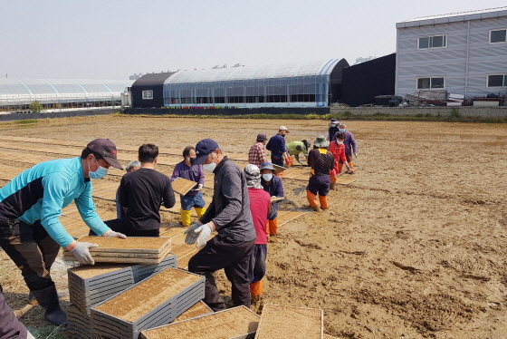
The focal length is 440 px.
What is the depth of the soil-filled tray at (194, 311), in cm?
386.7
